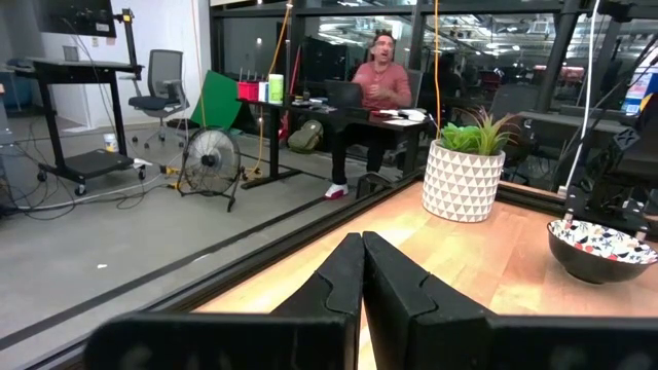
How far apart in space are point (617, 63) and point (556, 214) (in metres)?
2.903

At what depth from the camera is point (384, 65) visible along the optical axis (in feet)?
7.494

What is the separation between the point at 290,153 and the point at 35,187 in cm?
227.5

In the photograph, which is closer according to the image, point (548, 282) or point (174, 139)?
point (548, 282)

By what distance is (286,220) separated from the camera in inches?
93.40

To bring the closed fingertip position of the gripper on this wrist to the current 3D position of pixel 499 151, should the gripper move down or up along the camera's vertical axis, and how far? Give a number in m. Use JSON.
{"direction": "up", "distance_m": 0.086}

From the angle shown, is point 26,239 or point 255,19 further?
point 255,19

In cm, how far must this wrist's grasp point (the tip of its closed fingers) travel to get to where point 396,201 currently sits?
57.9

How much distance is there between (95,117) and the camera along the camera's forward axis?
11.887 ft

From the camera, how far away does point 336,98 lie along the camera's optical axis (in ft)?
7.977

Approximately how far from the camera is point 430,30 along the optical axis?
3190mm

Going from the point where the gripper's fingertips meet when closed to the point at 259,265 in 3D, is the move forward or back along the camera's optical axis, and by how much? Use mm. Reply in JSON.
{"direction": "forward", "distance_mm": 298}

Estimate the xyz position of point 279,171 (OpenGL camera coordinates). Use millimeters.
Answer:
(-511, 173, -3238)

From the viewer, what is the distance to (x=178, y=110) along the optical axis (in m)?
3.340

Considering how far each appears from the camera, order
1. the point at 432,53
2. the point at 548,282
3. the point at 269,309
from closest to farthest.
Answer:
the point at 269,309 < the point at 548,282 < the point at 432,53

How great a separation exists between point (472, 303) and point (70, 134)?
4.559 metres

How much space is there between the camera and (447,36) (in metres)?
3.207

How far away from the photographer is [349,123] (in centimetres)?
227.3

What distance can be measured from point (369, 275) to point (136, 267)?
1.970 meters

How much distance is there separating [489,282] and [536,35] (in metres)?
3.240

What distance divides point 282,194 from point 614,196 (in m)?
2.416

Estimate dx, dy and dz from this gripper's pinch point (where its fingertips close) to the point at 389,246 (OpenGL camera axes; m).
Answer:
(0.006, 0.003, 0.018)

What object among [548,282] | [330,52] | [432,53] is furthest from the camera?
[330,52]

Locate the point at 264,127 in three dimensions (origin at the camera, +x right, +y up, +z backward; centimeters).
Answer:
(-73.1, 66.5, -362.7)

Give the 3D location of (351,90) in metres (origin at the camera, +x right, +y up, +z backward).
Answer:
(0.135, 0.687, -2.333)

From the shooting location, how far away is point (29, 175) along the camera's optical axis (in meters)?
2.601

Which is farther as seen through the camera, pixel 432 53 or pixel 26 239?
pixel 432 53
